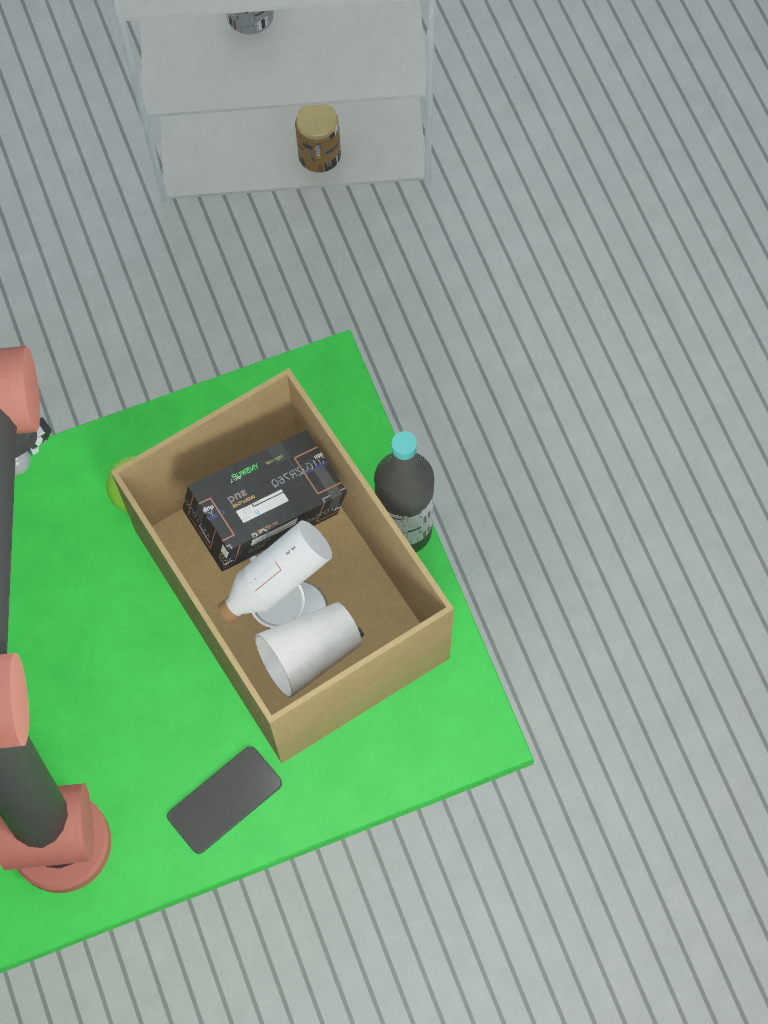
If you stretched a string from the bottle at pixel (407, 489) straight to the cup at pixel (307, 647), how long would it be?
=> A string stretched from the bottle at pixel (407, 489) to the cup at pixel (307, 647) would measure 0.23 m.
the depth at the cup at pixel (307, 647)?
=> The picture puts the cup at pixel (307, 647) at a depth of 2.18 m.
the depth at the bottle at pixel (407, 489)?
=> Seen from the camera, the bottle at pixel (407, 489) lies at a depth of 2.20 m.
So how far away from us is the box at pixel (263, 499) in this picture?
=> The distance between the lens and the box at pixel (263, 499) is 2.22 m.
